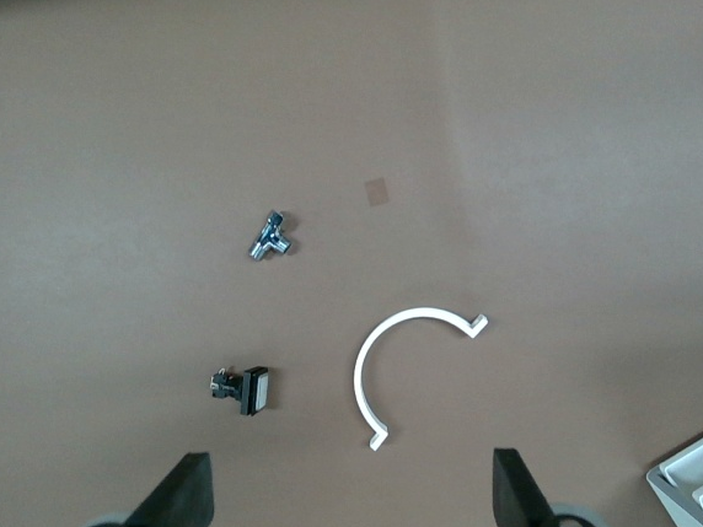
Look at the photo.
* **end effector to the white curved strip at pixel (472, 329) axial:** 371 mm
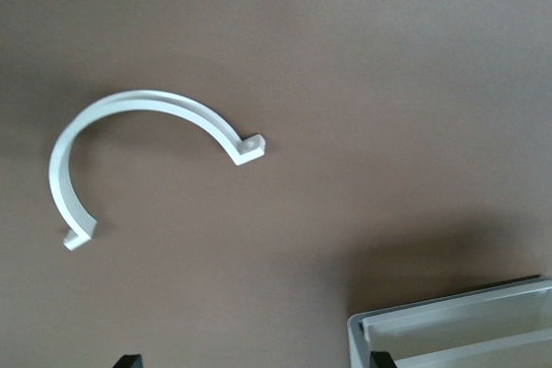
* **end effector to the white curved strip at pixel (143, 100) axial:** 130 mm
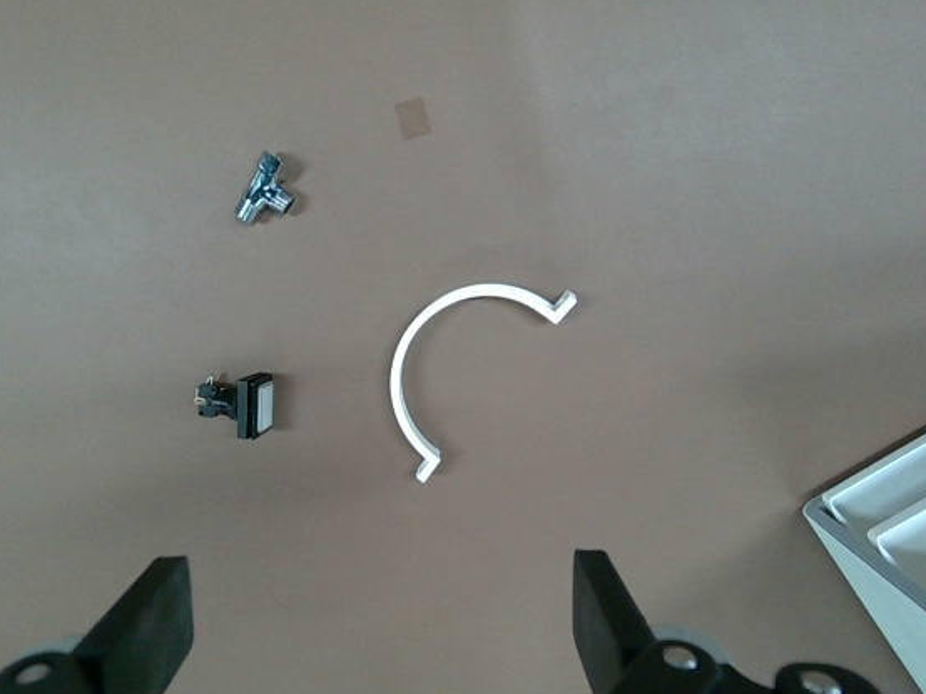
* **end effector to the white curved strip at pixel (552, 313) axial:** 356 mm
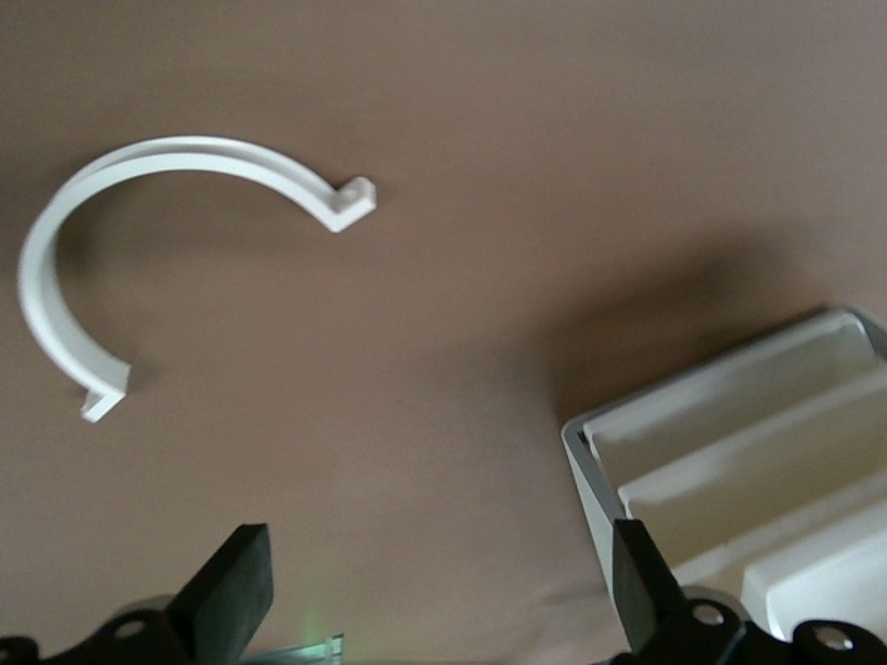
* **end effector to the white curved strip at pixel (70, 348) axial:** 126 mm
